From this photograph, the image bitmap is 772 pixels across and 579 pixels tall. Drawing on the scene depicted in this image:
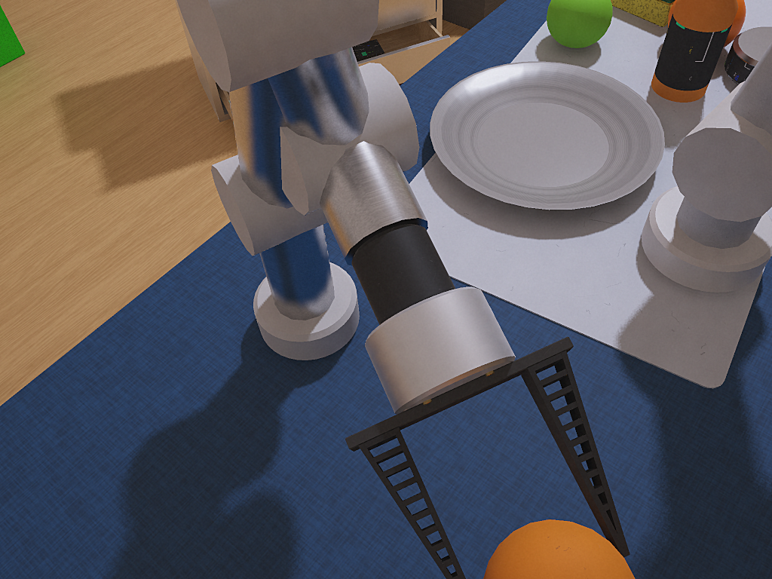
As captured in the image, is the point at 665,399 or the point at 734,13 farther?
the point at 734,13

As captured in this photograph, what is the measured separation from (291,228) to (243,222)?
32 millimetres

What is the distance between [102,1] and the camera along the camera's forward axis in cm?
218.8

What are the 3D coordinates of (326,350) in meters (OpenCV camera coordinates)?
(-0.048, 0.049, 0.537)

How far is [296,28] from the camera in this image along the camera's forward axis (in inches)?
10.73

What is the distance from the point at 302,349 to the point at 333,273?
0.07m

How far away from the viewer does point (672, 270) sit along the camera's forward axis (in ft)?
1.86

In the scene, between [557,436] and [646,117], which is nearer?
[557,436]

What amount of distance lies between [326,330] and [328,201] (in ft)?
0.61

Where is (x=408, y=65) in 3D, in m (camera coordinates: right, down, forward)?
(0.059, -0.594, 1.776)

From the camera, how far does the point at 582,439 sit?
1.051ft

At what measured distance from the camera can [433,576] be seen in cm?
43.9

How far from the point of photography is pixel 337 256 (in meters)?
0.61

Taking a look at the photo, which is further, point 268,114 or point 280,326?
point 280,326

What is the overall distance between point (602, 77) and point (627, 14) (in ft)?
0.57

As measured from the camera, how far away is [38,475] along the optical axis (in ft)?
1.62

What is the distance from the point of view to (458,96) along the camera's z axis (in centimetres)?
72.2

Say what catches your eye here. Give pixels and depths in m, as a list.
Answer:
- plate (547,135): 0.698 m
